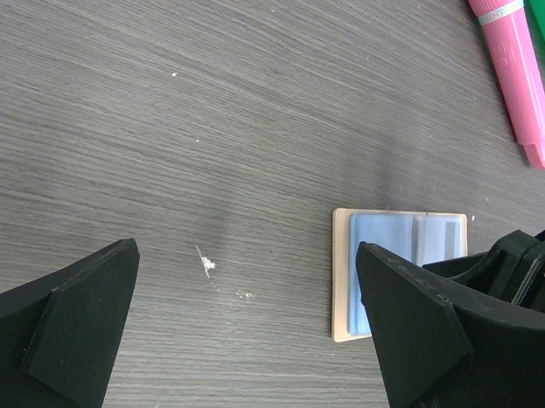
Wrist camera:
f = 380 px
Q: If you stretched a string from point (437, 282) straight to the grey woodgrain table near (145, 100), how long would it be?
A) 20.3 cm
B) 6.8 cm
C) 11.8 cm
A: A
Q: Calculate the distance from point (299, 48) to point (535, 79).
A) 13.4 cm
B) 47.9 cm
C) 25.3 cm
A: C
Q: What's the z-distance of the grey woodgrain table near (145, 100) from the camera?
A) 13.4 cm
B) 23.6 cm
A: B
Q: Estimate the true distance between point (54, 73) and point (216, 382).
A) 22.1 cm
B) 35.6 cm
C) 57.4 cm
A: A
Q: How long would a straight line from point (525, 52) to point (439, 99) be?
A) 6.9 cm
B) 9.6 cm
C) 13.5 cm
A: B
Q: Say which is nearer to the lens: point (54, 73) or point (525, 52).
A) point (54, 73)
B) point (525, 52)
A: A
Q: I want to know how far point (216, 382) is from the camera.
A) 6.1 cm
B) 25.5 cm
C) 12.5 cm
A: B
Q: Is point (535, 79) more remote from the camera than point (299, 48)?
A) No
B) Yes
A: B
